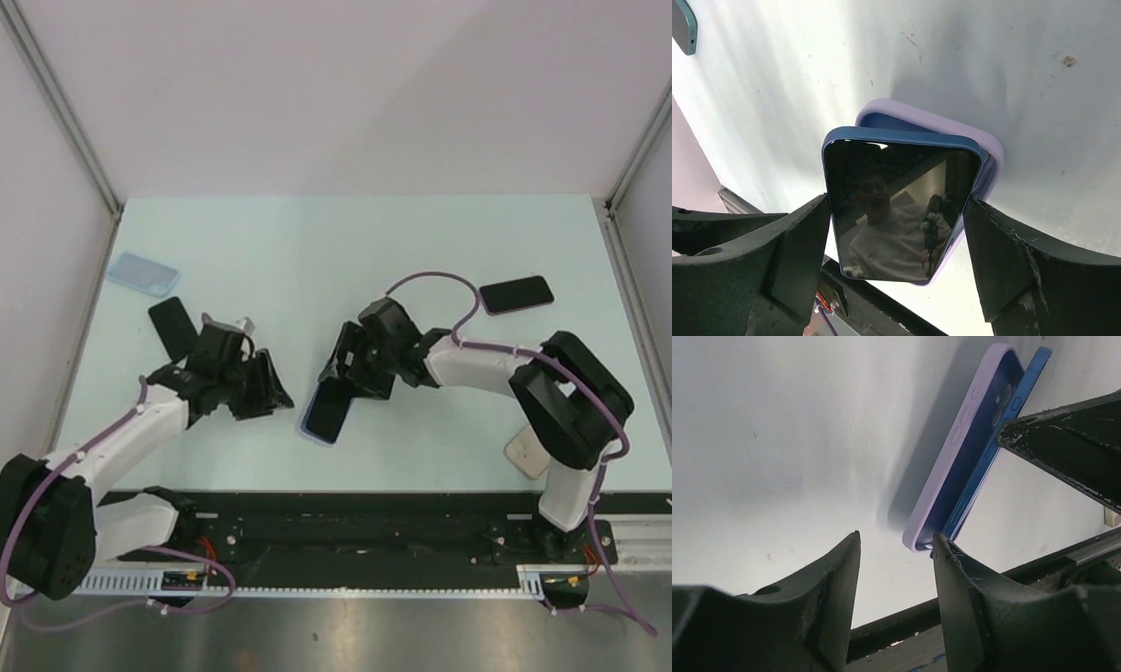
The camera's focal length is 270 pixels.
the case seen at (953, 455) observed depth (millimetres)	186
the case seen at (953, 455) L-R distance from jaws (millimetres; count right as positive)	39
